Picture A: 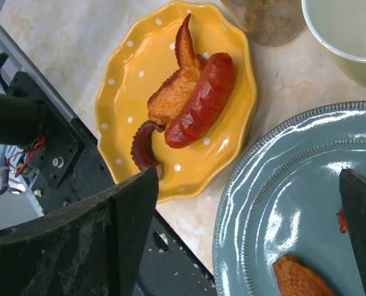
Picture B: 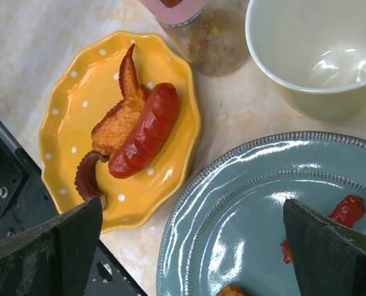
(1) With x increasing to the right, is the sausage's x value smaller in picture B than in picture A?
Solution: yes
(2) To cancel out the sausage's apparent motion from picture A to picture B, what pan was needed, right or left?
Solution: left
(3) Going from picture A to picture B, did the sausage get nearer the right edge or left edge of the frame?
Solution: left edge
